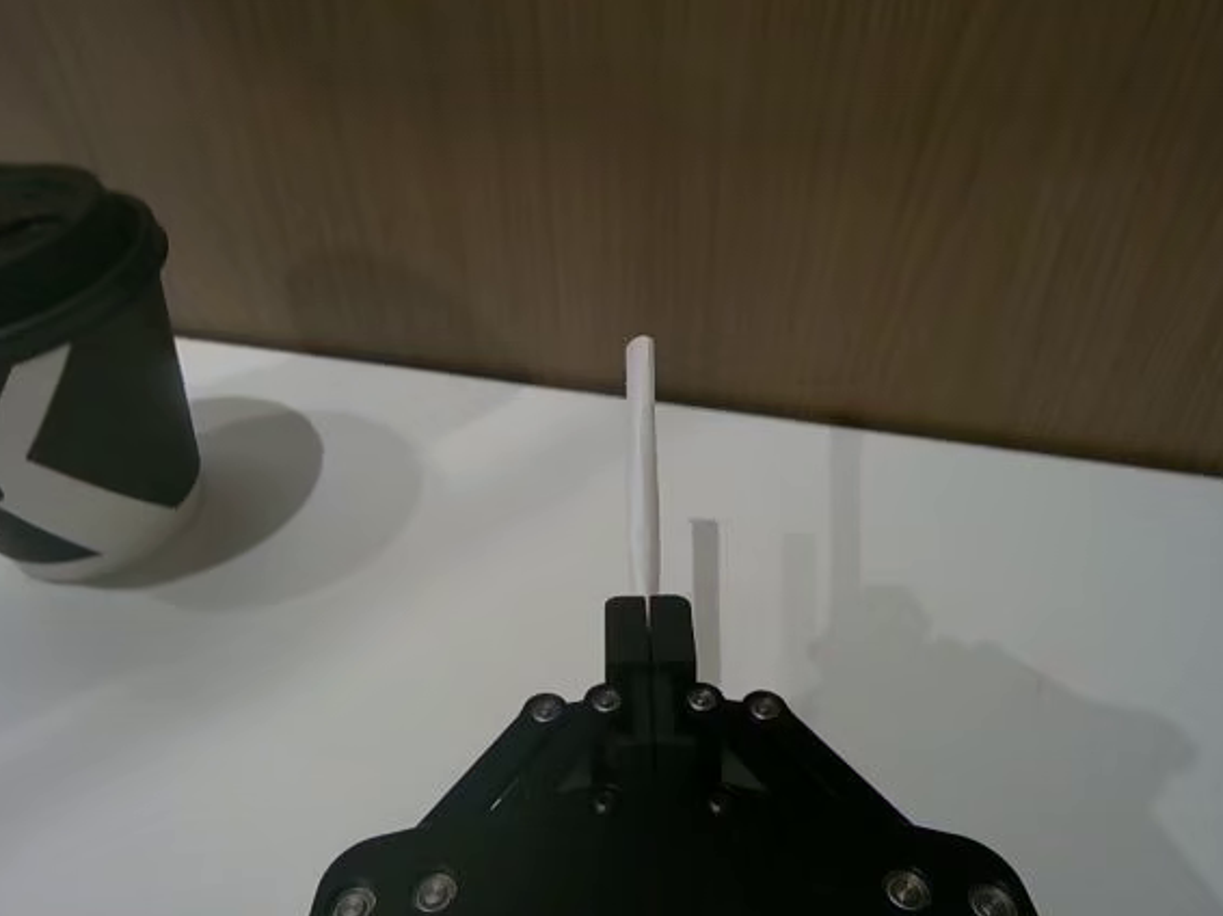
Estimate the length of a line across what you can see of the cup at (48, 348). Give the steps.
True size ≈ 12.0 cm
Edge pixels: (48, 167), (48, 577)
Size in the image = 577 - 167 = 410 px
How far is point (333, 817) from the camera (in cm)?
20.5
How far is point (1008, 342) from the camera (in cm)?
28.2
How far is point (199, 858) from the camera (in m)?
0.197
